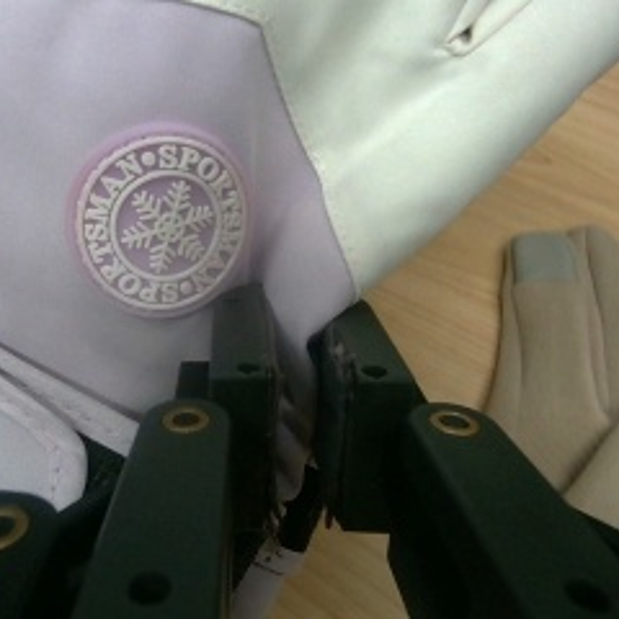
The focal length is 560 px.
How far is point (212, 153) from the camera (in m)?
0.094
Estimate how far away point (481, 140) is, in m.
0.096
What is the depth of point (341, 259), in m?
0.097
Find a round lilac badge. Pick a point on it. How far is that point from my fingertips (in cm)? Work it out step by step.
Where the fingertips would meet: pixel (275, 341), depth ~ 11.2 cm
Round lilac badge: pixel (163, 220), depth ~ 9.5 cm
Ahead = object depth - fingertip depth = 9.5 - 11.2 = -1.7 cm
Right of the fingertips ~ -2.0 cm
Down from the fingertips ~ -2.2 cm
Straight-line distance = sqrt(ahead**2 + right**2 + down**2) = sqrt((-1.7)**2 + (-2.0)**2 + (-2.2)**2) = 3.4 cm
